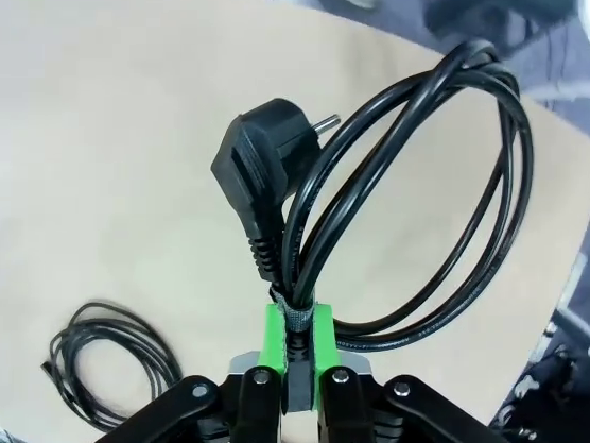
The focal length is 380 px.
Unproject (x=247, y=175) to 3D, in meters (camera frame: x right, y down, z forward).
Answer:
(-0.016, -0.016, 0.129)

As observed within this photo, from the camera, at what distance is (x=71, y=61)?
0.29 metres

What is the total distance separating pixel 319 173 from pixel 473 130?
9.54 inches

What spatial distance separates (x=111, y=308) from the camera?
336mm

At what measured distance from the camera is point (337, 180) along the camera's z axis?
1.032 feet

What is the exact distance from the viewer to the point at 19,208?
31.8cm

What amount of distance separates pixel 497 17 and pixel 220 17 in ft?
3.77

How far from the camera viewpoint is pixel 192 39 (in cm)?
28.7

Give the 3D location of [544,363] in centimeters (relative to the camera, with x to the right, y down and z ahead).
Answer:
(111.7, 61.4, 136.8)

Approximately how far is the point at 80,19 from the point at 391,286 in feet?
1.24

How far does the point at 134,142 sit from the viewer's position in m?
0.31

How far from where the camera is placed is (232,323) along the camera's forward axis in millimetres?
342

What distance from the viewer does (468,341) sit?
13.71 inches

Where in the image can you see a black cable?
(420, 188)

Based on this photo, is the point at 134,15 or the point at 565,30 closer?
the point at 134,15

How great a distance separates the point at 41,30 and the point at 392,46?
324 mm

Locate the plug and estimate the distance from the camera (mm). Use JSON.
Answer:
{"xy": [262, 171], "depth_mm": 128}

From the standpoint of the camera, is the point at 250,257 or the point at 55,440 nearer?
the point at 250,257

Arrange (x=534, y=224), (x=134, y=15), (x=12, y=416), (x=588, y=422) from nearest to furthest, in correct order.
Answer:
1. (x=134, y=15)
2. (x=534, y=224)
3. (x=12, y=416)
4. (x=588, y=422)
